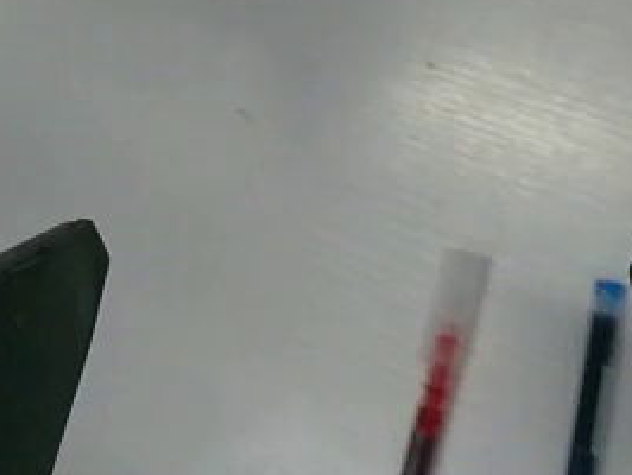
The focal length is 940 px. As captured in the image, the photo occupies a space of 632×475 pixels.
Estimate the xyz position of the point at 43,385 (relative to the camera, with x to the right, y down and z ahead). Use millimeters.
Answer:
(-37, 20, 136)

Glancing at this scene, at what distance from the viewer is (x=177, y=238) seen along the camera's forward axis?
37.7cm

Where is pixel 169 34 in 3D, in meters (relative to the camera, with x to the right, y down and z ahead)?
(-0.059, -0.082, 0.377)

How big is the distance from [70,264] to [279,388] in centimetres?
22.3

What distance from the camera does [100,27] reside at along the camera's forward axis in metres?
0.389

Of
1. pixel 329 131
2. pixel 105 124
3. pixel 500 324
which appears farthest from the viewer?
pixel 105 124

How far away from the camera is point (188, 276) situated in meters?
0.375

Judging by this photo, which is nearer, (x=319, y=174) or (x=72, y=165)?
(x=319, y=174)

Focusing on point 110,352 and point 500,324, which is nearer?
point 500,324

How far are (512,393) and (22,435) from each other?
0.225 meters

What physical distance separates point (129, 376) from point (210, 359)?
0.122 ft

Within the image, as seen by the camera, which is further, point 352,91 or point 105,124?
point 105,124

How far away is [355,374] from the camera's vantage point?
1.143 ft

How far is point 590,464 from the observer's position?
313mm

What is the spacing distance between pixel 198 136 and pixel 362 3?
84mm

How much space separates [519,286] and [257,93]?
0.124 meters

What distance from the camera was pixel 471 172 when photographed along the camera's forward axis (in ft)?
1.079

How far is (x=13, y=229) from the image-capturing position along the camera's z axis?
1.339 ft

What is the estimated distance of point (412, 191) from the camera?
1.108 feet

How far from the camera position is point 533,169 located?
0.320m

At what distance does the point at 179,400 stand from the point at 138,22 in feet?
0.499

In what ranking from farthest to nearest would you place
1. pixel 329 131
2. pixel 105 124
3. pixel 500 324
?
1. pixel 105 124
2. pixel 329 131
3. pixel 500 324

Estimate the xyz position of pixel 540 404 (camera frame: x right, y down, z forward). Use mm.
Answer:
(77, 57, 321)
